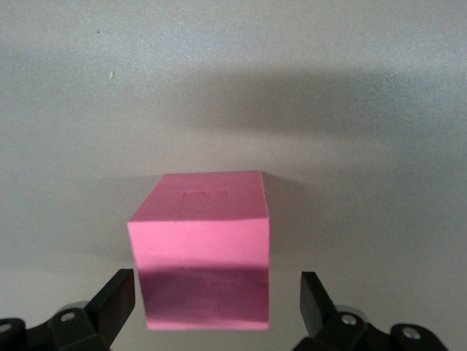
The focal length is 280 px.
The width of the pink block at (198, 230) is six centimetres.
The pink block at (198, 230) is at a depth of twelve centimetres.
